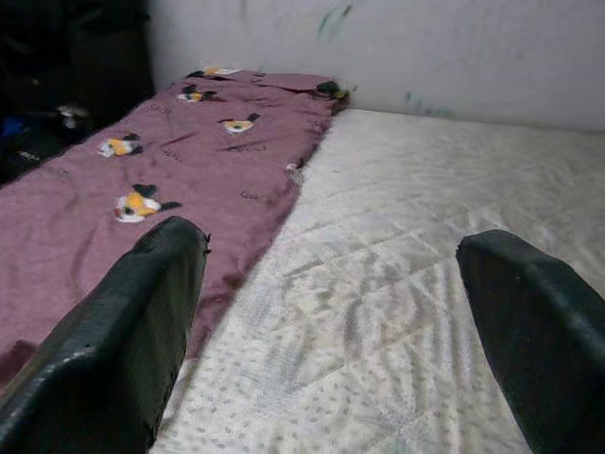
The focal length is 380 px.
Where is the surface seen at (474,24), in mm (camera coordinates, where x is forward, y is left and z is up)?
(1171, -523, 605)

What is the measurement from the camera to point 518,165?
3.354 feet

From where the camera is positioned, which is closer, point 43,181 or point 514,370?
point 514,370

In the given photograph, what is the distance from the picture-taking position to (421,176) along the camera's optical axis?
957mm

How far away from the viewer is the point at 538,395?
7.1cm

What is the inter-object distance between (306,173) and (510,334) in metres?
0.89

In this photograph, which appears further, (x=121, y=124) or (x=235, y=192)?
(x=121, y=124)

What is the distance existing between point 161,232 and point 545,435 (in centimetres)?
8.5

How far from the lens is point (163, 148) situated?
3.304 feet

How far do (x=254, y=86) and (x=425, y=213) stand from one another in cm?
79.1

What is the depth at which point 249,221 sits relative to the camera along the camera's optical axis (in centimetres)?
73.6

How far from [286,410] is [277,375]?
0.158 feet

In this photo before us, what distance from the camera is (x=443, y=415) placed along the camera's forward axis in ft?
1.49

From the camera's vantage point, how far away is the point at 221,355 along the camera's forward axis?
1.706ft

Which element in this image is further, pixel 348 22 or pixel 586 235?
pixel 348 22

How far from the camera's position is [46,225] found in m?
0.72

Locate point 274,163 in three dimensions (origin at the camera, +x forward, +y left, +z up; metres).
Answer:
(0.929, 0.065, 0.145)

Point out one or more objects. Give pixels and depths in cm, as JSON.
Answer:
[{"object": "mattress", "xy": [425, 236], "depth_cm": 75.0}]
